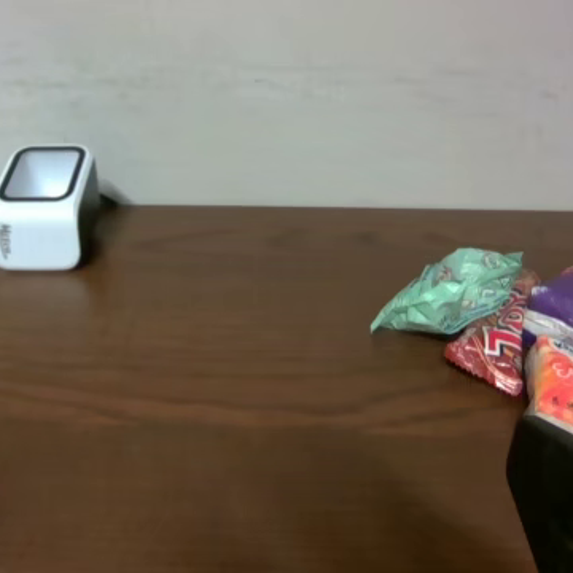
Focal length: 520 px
What's the distance between the gripper's fingertips and the teal packet?
(A) 324 mm
(B) 171 mm
A
